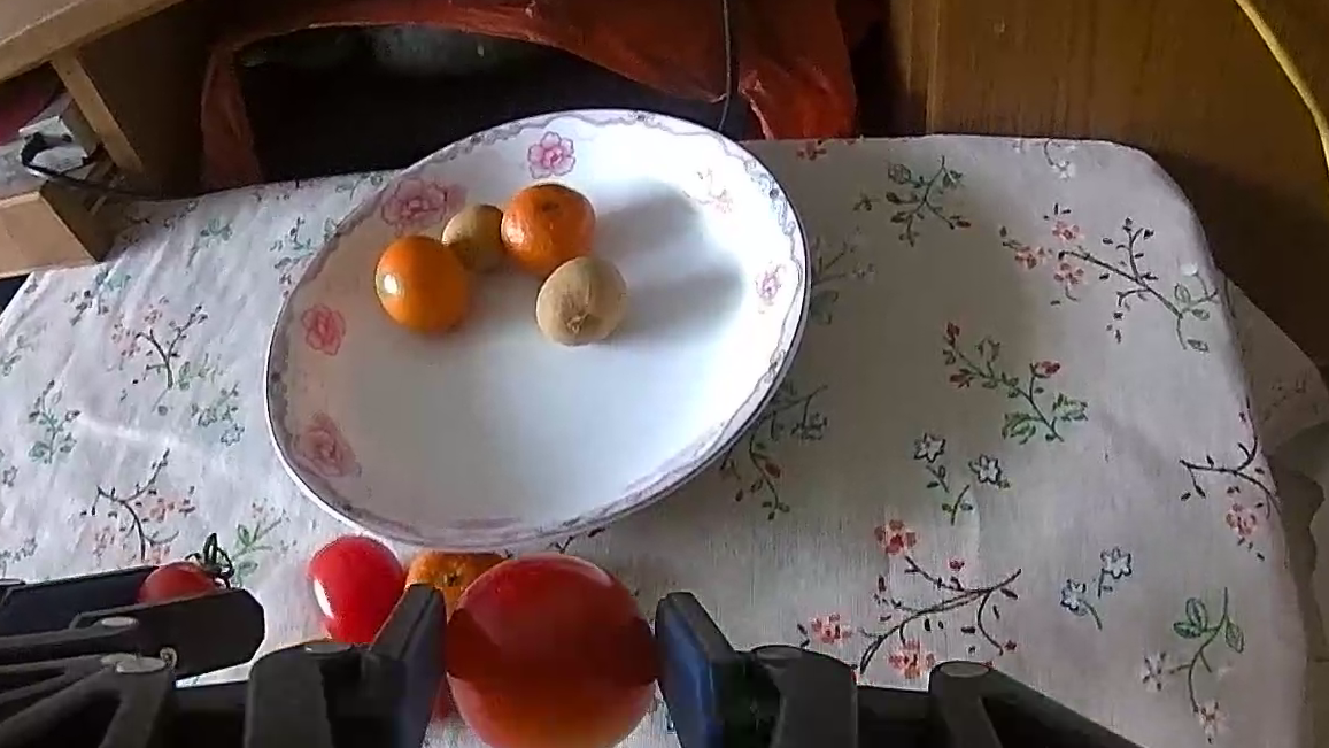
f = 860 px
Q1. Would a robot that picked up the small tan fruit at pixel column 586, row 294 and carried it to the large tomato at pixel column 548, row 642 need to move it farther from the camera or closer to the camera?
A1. closer

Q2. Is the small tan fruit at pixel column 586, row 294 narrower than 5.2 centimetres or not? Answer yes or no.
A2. yes

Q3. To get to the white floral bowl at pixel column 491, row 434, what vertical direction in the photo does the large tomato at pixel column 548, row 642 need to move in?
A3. up

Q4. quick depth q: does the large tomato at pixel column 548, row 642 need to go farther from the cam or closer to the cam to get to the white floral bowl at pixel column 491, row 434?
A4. farther

